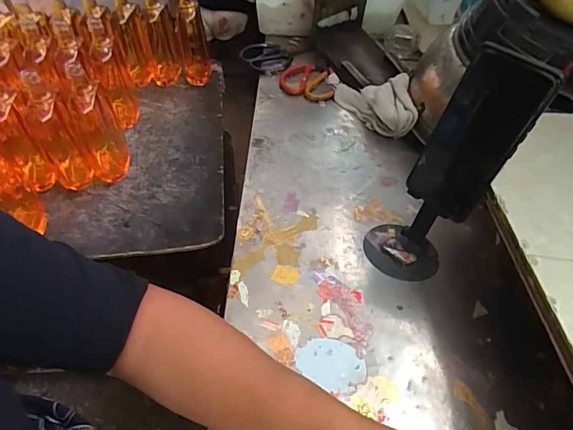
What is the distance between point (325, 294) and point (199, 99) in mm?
573

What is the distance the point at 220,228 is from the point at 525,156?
1.338 ft

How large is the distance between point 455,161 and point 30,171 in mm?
644

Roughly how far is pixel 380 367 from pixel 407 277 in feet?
0.397

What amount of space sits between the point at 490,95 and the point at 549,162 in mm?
121

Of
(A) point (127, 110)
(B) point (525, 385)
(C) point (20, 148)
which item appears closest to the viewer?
(B) point (525, 385)

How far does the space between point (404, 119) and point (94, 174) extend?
52.9 centimetres

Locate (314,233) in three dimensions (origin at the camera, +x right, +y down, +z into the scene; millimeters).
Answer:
(36, 25, 513)

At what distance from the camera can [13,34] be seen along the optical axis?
70.5cm

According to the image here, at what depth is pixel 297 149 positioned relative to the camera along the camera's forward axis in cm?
62.6

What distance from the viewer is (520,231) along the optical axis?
0.363 meters

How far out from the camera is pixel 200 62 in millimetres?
875

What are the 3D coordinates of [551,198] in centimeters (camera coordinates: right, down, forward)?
(25.7, -1.6, 39.8)

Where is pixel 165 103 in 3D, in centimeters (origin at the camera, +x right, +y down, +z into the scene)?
(-26.0, -23.7, 82.0)

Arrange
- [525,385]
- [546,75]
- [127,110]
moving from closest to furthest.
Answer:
[546,75] < [525,385] < [127,110]

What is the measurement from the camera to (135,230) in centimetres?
60.3

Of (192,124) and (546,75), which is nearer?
(546,75)

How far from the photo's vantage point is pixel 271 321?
1.386ft

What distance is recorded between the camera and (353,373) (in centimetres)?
39.4

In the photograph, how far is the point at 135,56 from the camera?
851 mm

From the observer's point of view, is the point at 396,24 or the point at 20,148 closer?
the point at 20,148

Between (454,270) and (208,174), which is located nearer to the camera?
(454,270)

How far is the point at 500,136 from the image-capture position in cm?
38.3
